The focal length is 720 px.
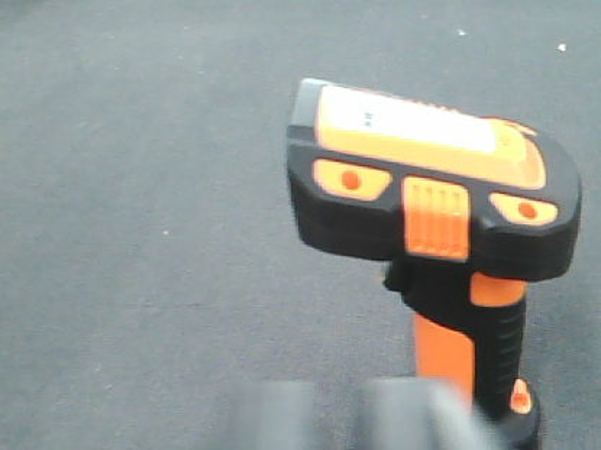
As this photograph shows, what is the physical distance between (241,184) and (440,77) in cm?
20.8

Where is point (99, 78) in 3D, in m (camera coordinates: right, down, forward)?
(-0.197, -0.143, 0.713)

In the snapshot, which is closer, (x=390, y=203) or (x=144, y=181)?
(x=390, y=203)

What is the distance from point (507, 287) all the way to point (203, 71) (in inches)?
19.17

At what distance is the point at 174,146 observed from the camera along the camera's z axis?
1.955ft

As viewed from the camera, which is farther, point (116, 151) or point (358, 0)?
point (358, 0)

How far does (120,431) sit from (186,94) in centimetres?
36.1

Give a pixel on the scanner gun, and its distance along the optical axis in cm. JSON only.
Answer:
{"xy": [443, 204], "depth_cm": 22.9}

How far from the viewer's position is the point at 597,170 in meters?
0.49

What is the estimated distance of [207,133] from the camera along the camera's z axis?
60.4 centimetres

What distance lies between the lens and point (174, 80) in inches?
27.04

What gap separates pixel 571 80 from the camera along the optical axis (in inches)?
22.92

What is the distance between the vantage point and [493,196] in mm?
232

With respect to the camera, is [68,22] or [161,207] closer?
[161,207]

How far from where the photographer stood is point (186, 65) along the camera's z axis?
707 millimetres

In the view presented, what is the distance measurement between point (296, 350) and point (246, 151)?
217 mm

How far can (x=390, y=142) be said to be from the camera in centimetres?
23.7

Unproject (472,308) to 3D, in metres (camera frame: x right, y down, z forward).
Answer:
(0.067, 0.033, 0.275)
